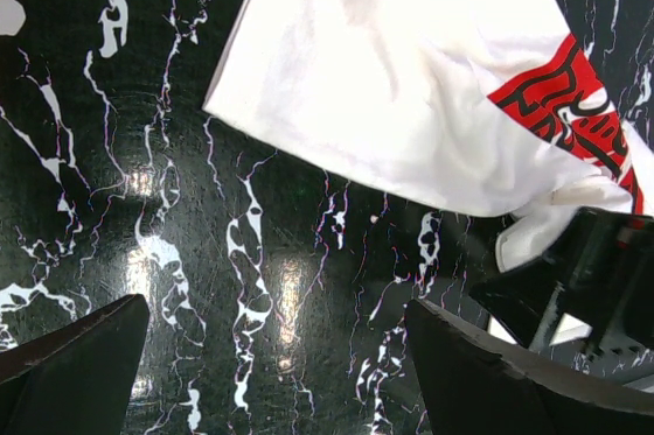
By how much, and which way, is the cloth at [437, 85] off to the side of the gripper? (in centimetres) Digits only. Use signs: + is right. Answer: +11.5
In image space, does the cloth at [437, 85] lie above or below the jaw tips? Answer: above
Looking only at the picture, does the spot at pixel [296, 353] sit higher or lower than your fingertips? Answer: lower
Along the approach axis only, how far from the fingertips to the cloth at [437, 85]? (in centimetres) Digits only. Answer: 22.6
